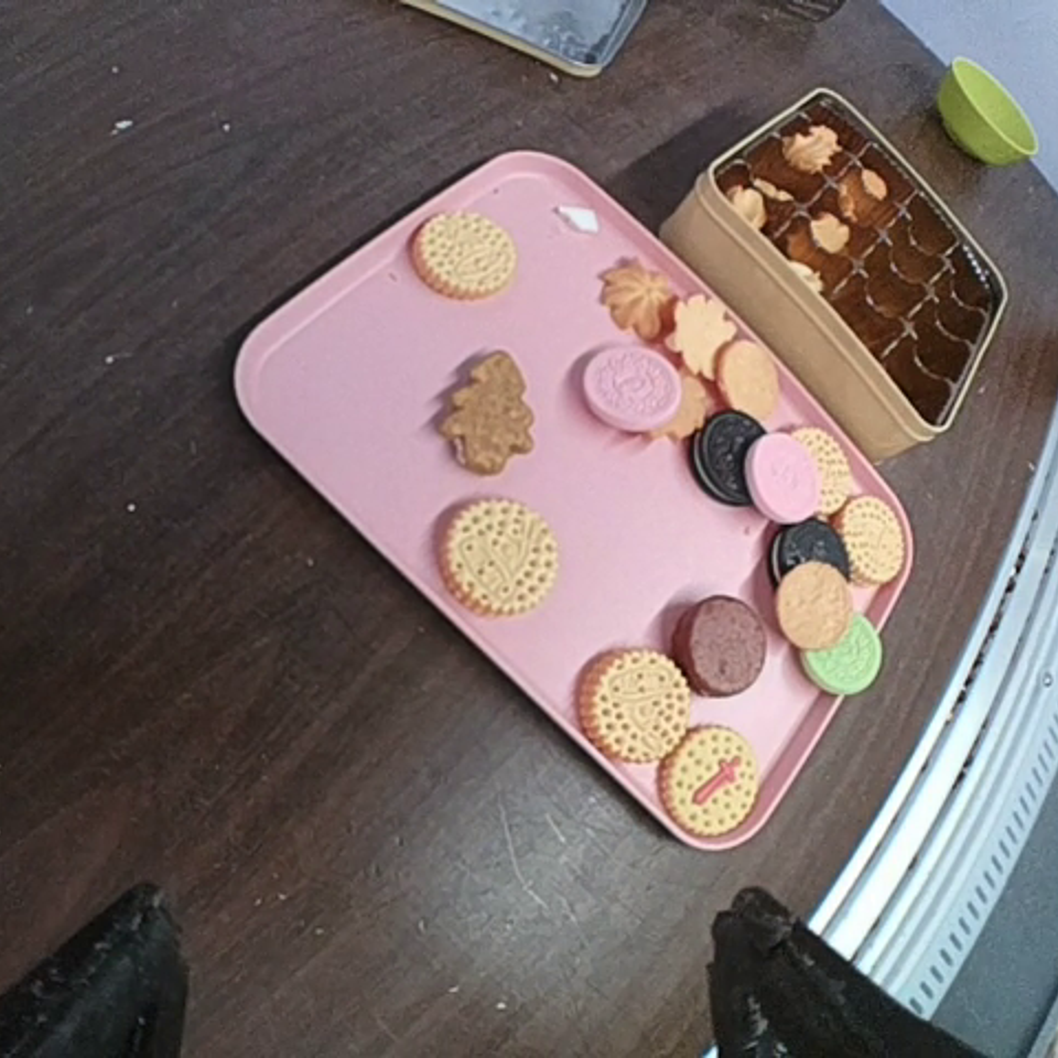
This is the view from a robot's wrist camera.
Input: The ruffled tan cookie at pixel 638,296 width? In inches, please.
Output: It's about 1.3 in across.
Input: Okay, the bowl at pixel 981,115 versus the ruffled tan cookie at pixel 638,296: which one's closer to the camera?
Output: The ruffled tan cookie, it seems.
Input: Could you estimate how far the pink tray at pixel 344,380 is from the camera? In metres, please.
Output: The depth is 0.308 m.
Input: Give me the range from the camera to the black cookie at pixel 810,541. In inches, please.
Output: Maybe 12.9 in.
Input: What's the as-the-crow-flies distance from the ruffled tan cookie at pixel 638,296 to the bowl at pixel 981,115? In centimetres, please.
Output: The distance is about 45.0 cm.
